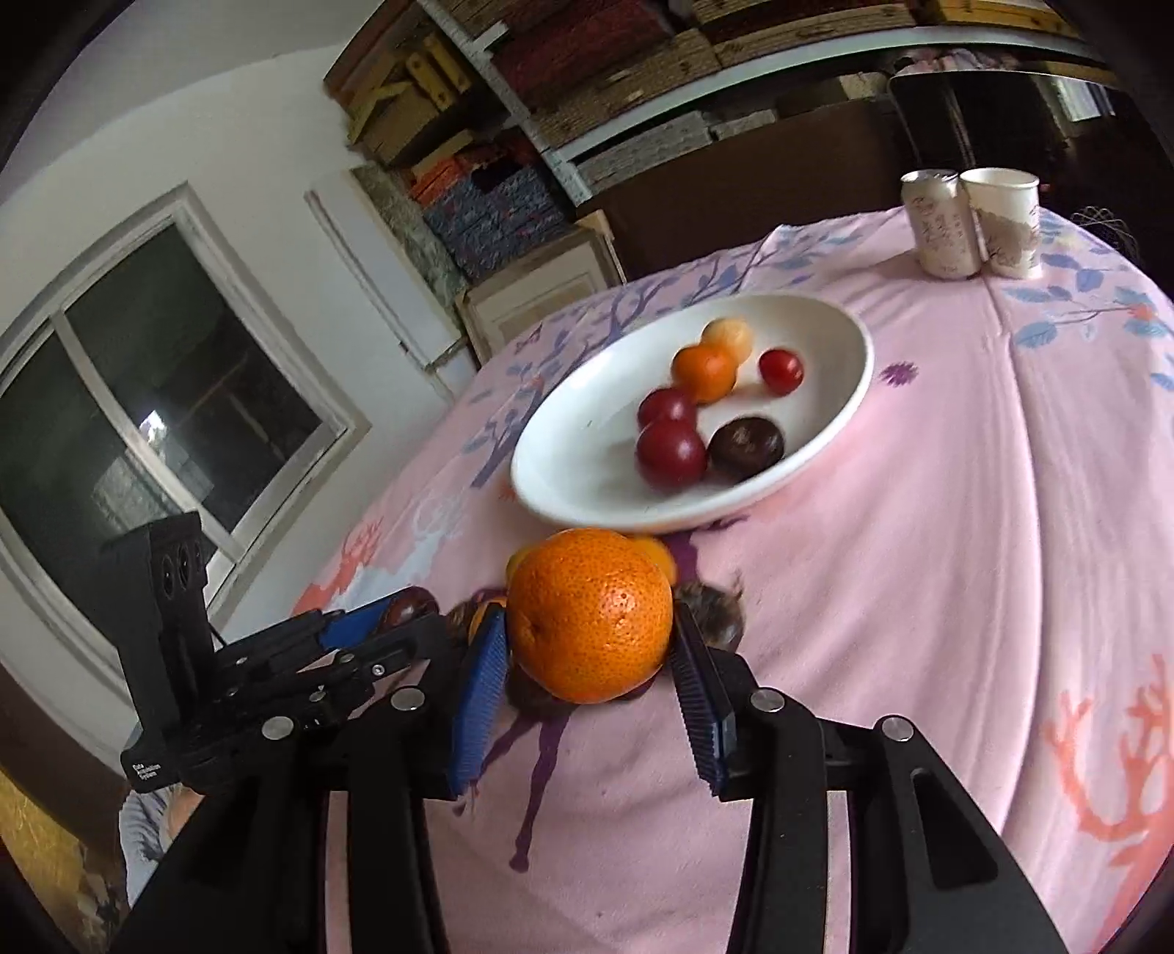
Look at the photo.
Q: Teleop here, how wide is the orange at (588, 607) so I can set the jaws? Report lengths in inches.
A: approx. 1.6 inches
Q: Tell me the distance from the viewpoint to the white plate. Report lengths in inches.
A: approx. 12.5 inches
